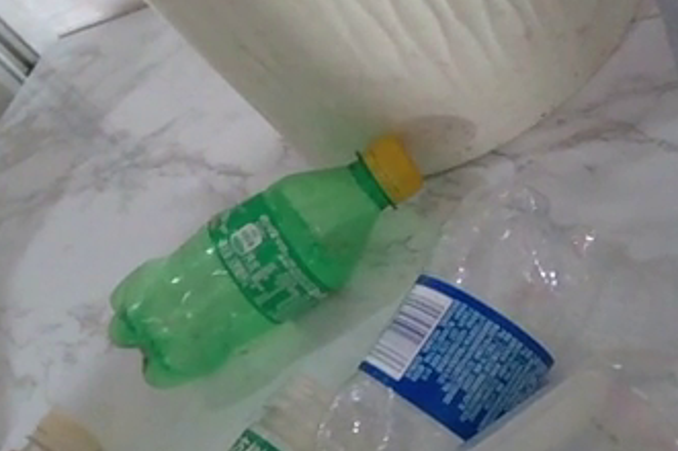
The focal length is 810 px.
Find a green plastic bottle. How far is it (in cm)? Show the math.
Position in the image: (285, 247)
Endpoints: (131, 347), (413, 165)
Size in the image = √((413 − 131)² + (347 − 165)²) = 336 px
Actual size ≈ 15.3 cm
Depth = focal length × actual size ÷ size in the image = 810 × 15.3 ÷ 336 = 36.9 cm
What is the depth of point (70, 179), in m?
0.624
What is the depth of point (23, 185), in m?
0.664
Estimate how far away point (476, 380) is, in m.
0.264
